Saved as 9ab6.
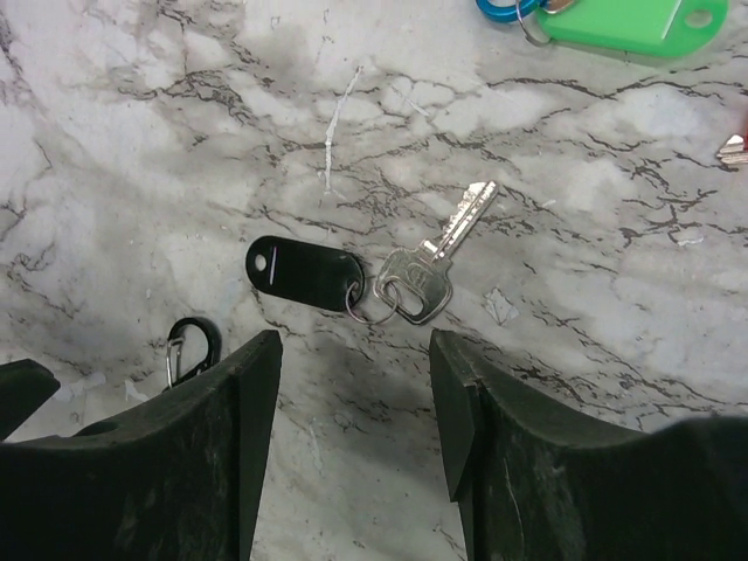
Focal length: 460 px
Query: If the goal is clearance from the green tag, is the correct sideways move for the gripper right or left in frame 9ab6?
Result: Left.
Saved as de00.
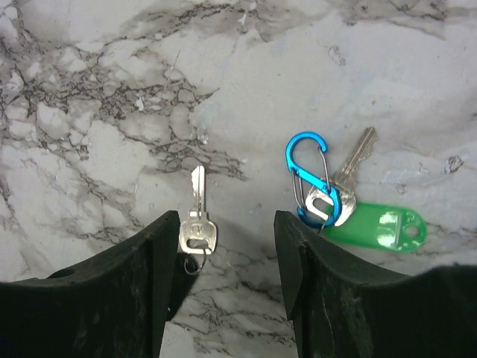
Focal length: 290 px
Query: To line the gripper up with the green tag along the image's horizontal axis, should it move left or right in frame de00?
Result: Right.
